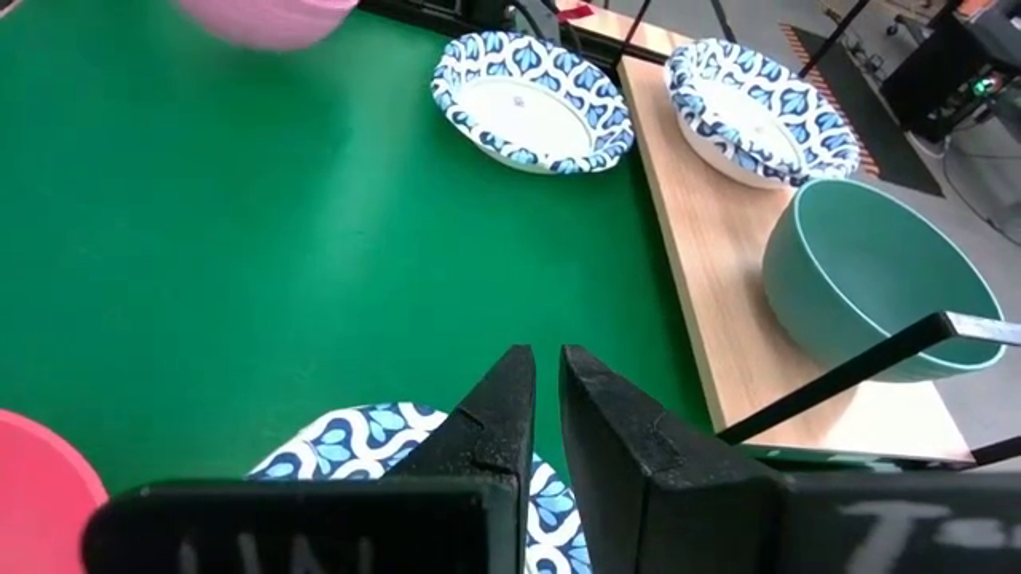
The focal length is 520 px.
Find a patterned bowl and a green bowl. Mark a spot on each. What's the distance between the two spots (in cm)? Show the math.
Patterned bowl: pixel (522, 96), depth ≈ 50.4 cm
Green bowl: pixel (867, 270), depth ≈ 38.6 cm
Difference in the image plane ≈ 30.7 cm
Depth difference = 50.4 - 38.6 = 11.8 cm
Distance = sqrt(difference in the image plane^2 + depth difference^2) = sqrt(30.7^2 + 11.8^2) = 32.9 cm
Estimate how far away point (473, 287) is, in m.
0.366
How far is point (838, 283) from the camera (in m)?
0.395
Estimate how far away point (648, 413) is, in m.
0.075
